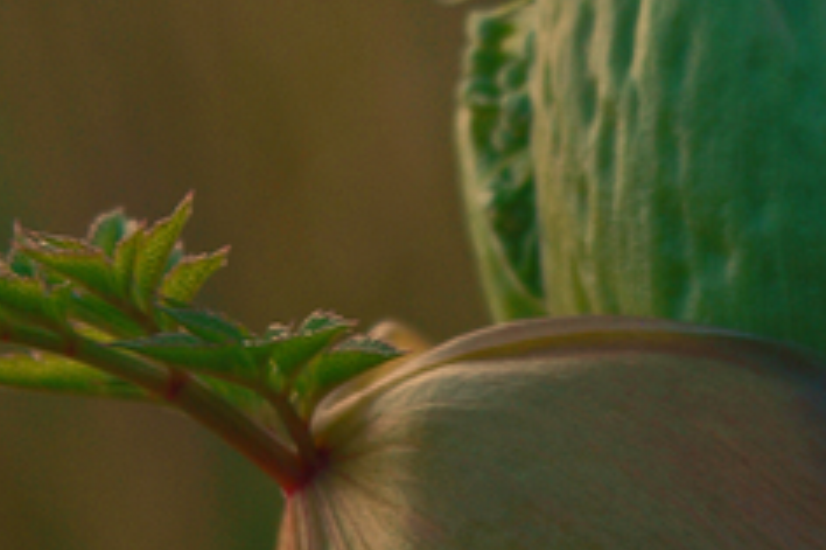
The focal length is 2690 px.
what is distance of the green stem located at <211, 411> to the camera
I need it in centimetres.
Approximately 10.9 cm.
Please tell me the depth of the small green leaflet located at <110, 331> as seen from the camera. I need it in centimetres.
Close to 10.6 cm.
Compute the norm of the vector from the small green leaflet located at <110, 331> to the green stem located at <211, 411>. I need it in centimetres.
approx 0.6 cm
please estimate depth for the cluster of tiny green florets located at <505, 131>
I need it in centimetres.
12.5 cm, roughly.
